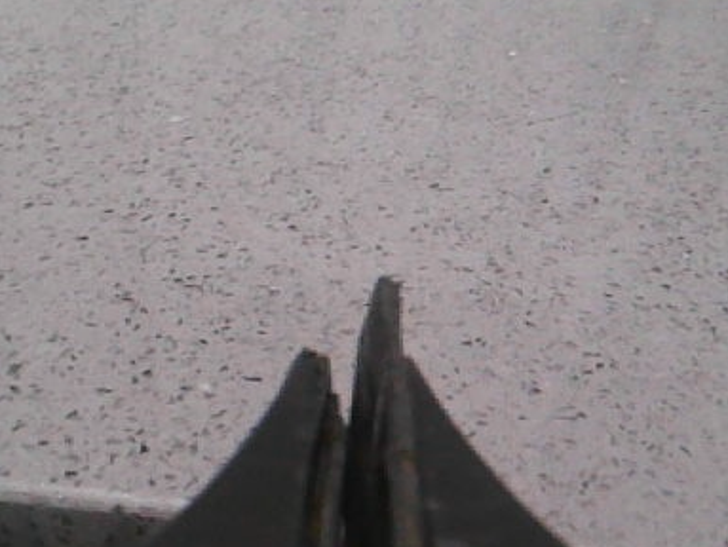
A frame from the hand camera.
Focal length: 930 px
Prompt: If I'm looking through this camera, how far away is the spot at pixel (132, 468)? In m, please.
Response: 0.179

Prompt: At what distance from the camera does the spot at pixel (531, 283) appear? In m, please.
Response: 0.243

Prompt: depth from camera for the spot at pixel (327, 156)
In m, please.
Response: 0.287

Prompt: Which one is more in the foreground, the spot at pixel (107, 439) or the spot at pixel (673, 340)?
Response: spot at pixel (107, 439)

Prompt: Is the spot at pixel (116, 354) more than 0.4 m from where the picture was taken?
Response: No.

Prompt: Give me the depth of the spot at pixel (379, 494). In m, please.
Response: 0.097

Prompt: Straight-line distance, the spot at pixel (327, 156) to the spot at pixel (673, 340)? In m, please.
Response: 0.116

